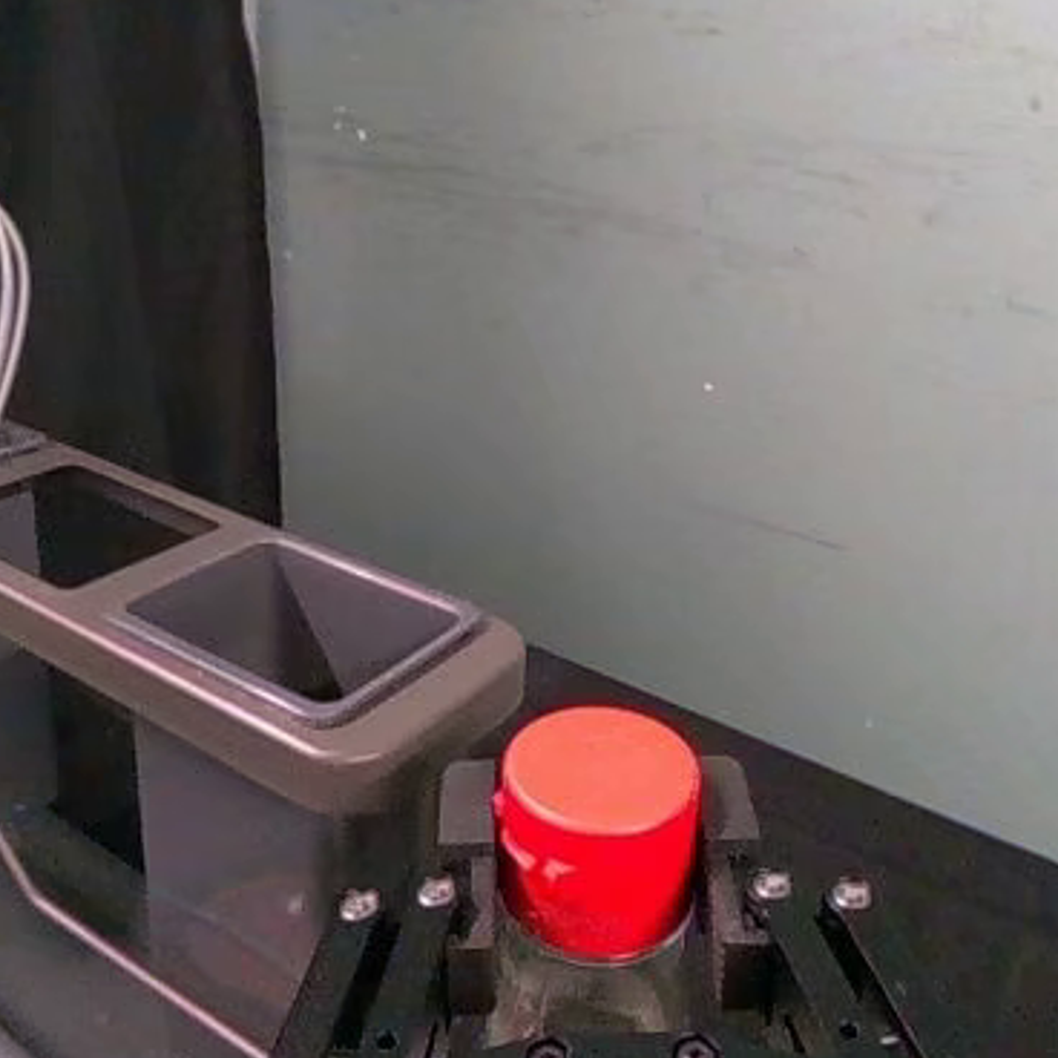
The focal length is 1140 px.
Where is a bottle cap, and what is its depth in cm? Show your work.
Position in the image: (616, 757)
Edge pixels: (586, 955), (602, 708)
Size in the image = √((602 - 586)² + (955 - 708)²) = 248 px
Physical size ≈ 3.0 cm
Distance from the camera = focal length × physical size / size in the image = 1140 × 3.0 / 248 = 13.8 cm
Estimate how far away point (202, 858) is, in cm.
24.0
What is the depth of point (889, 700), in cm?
76.1
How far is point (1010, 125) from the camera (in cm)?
63.1
